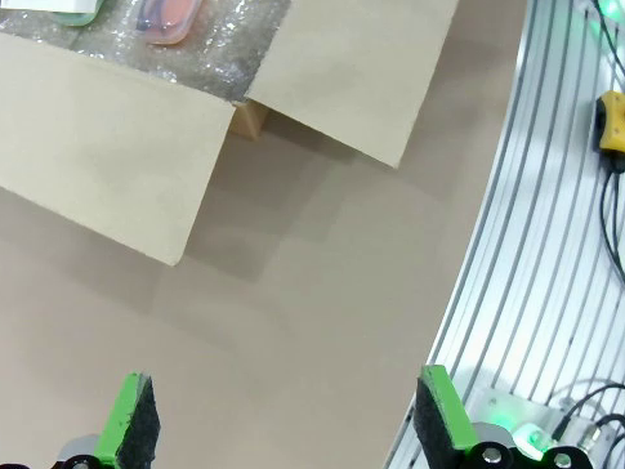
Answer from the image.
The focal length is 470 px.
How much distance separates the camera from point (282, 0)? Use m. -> 0.418 m
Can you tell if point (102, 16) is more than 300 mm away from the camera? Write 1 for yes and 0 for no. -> 1
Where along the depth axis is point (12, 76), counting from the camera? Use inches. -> 12.9 in
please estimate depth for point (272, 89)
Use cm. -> 31.4 cm
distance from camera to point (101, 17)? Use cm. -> 41.6 cm
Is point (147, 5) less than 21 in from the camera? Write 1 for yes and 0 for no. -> 1
